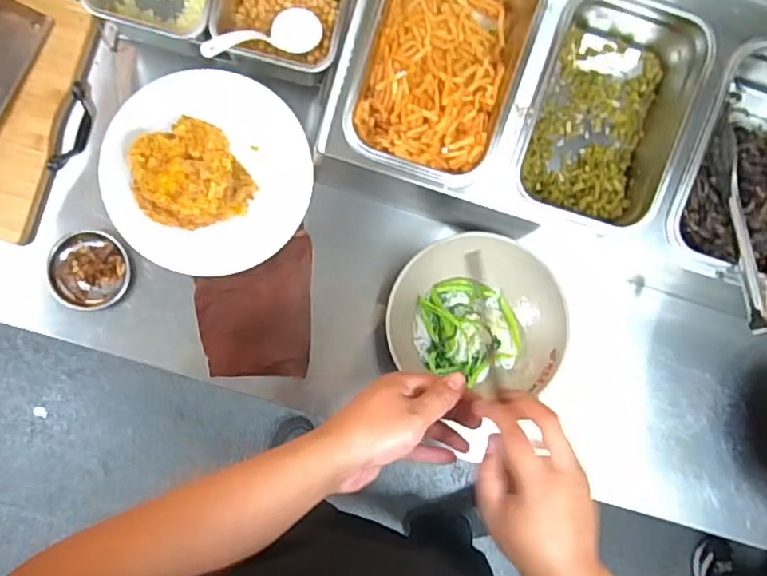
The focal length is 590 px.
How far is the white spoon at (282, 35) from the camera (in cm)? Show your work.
Edges: (201, 43), (322, 38)
True span parallel to the image plane ≈ 13.3 cm
Span in the image = √((322 - 201)² + (43 - 38)²) = 121 px
Depth = focal length × true span / span in the image = 590 × 13.3 / 121 = 64.9 cm
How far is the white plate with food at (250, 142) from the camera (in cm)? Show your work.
Edges: (98, 173), (313, 173)
True span parallel to the image plane ≈ 24.6 cm
Span in the image = 313 - 98 = 215 px
Depth = focal length × true span / span in the image = 590 × 24.6 / 215 = 67.5 cm
